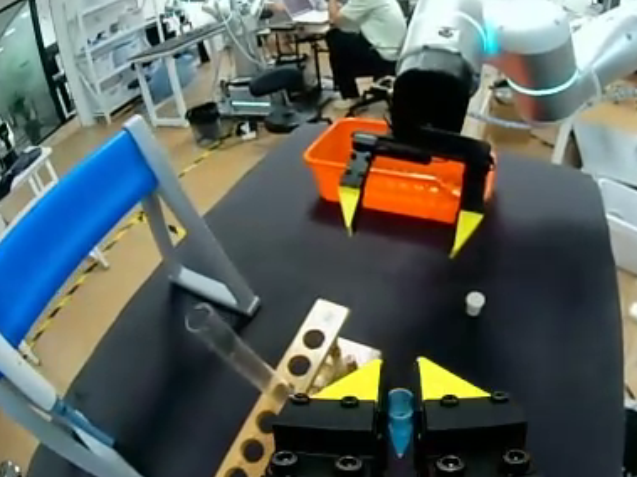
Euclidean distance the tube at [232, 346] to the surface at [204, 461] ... 21.9 centimetres.
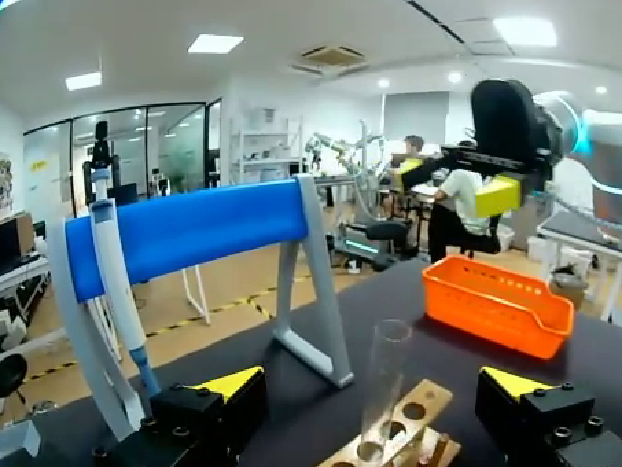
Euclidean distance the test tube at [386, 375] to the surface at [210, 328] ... 191.1 centimetres.
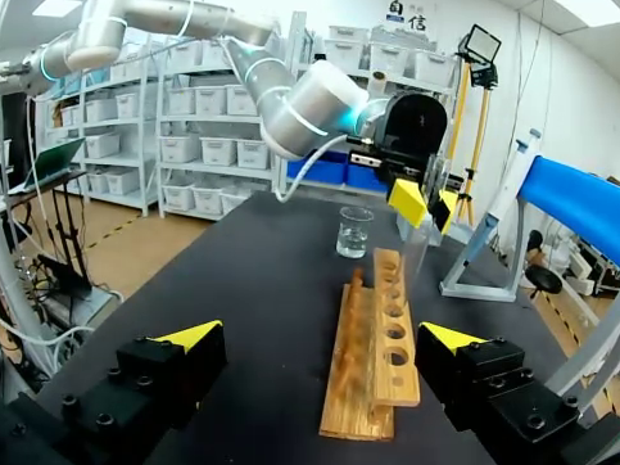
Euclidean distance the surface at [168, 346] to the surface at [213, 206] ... 225.1 centimetres.
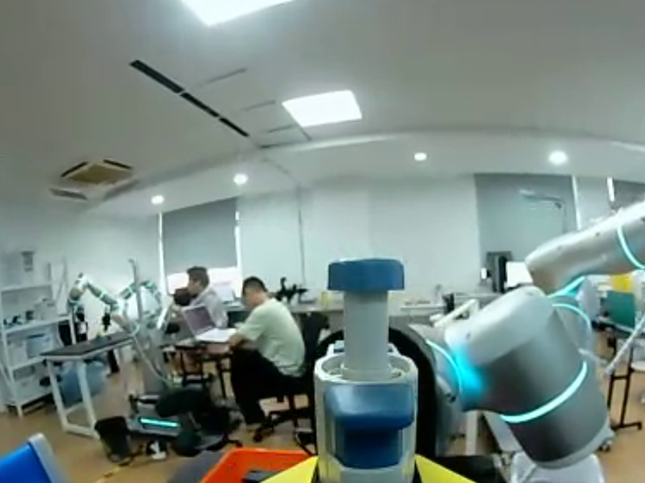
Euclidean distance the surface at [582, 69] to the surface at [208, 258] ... 573.4 centimetres.
